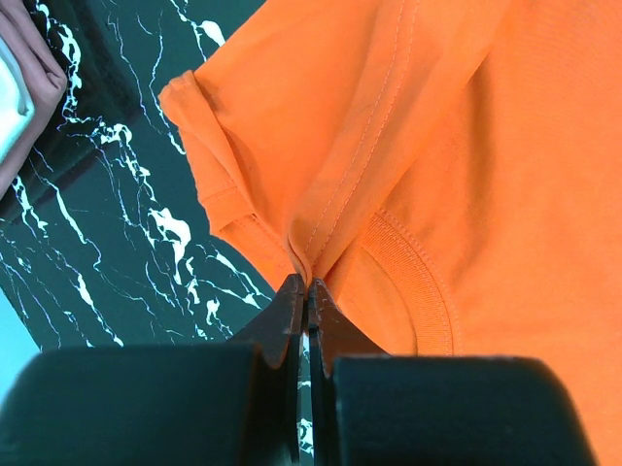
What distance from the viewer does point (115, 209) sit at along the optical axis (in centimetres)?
28.8

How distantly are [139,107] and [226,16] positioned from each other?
0.088m

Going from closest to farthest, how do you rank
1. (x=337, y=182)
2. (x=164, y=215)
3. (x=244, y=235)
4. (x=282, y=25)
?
(x=337, y=182) → (x=282, y=25) → (x=244, y=235) → (x=164, y=215)

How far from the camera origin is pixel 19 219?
33.9 cm

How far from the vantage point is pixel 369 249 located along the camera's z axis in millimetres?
208

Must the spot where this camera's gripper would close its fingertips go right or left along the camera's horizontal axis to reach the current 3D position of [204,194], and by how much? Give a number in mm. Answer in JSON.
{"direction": "left", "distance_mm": 63}

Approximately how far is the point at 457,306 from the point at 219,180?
0.150 m

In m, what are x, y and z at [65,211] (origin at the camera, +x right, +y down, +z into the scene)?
(-0.205, -0.021, 0.311)

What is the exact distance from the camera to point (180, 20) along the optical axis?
8.97 inches

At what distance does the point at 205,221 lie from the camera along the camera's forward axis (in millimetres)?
256

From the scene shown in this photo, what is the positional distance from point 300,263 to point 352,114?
8.1 cm

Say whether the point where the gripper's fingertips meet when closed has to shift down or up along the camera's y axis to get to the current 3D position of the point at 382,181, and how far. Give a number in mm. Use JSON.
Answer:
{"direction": "up", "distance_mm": 45}

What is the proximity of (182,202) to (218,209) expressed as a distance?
0.047 metres

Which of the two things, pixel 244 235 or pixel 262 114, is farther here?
pixel 244 235

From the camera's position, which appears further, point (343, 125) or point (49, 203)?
point (49, 203)

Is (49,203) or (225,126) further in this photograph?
(49,203)

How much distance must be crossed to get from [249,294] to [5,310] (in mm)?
304

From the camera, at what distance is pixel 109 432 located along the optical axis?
0.030m

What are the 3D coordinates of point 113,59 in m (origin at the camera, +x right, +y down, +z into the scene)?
(-0.135, -0.120, 0.255)

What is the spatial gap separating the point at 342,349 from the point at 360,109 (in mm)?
134

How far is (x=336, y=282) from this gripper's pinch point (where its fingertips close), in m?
0.024

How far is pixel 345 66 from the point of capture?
0.189 m

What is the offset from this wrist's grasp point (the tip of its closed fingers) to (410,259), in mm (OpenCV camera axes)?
(54, -7, 51)

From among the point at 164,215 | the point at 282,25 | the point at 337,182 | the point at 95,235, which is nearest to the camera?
the point at 337,182

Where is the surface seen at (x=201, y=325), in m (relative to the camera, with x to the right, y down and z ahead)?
(-0.082, 0.066, 0.281)

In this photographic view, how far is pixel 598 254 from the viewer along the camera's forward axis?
17.1 centimetres

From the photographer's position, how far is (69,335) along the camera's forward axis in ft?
1.153
